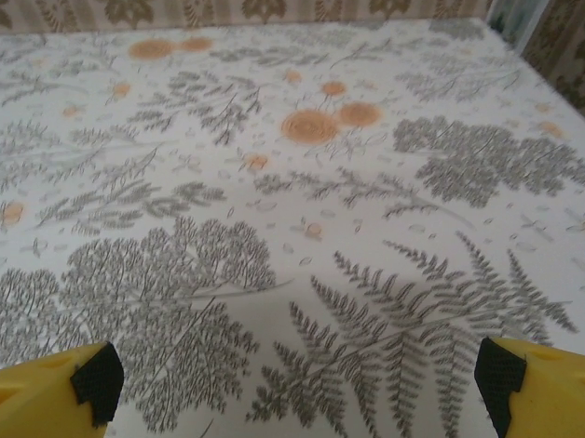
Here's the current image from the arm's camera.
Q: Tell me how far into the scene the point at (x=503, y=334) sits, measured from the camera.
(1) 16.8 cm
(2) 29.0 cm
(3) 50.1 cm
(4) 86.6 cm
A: 1
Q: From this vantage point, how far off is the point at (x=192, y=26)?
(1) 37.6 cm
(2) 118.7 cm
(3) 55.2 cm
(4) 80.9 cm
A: 1
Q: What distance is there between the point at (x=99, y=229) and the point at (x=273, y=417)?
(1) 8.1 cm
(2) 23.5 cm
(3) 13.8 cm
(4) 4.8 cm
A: 3
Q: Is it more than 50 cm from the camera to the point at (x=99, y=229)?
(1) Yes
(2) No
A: 2
